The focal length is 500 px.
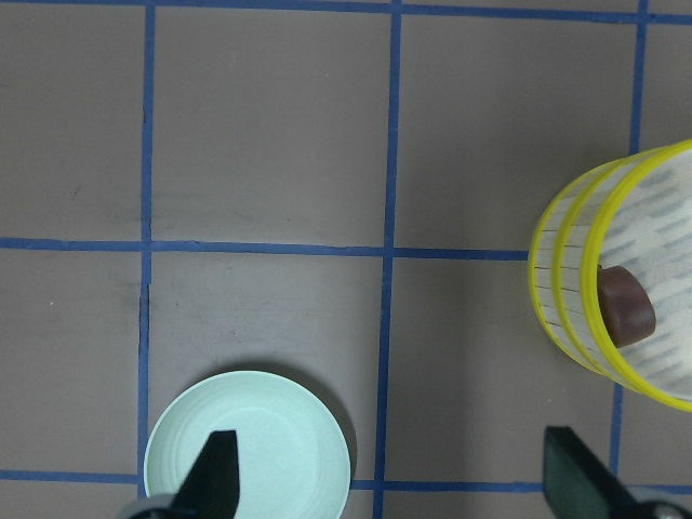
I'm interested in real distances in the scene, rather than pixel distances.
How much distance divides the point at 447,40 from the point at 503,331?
0.295 meters

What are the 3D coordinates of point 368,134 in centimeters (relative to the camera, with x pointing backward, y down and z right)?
(-49.8, -12.6, 1.9)

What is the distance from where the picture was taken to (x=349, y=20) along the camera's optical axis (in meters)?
0.493

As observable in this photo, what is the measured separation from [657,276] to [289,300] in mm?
331

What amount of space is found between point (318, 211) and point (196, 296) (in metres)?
0.150

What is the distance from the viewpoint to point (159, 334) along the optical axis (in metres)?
0.505

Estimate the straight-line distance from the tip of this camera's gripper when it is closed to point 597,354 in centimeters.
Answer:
30.8

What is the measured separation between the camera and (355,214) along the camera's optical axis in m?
0.501

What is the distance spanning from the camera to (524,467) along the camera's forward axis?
1.687 ft

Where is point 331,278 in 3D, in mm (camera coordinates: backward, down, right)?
(-504, 17, -18)

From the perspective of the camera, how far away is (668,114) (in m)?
0.499

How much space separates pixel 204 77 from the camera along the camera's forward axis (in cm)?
49.4

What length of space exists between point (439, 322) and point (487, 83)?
242 mm

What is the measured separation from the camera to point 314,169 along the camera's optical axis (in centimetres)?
49.9

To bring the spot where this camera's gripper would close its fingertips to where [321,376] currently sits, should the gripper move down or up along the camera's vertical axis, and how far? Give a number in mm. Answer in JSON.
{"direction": "down", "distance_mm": 59}

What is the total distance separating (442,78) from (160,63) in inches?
10.95

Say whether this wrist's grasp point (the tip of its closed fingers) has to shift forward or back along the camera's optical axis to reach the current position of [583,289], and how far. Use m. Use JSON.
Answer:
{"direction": "forward", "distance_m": 0.231}

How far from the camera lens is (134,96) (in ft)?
1.619

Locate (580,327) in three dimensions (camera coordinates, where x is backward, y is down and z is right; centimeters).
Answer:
(-41.0, 5.4, 18.9)

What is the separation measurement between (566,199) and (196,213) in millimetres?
358

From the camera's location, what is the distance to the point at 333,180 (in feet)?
1.638

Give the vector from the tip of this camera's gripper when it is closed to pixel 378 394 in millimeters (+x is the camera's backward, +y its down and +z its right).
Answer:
(-349, 77, 18)
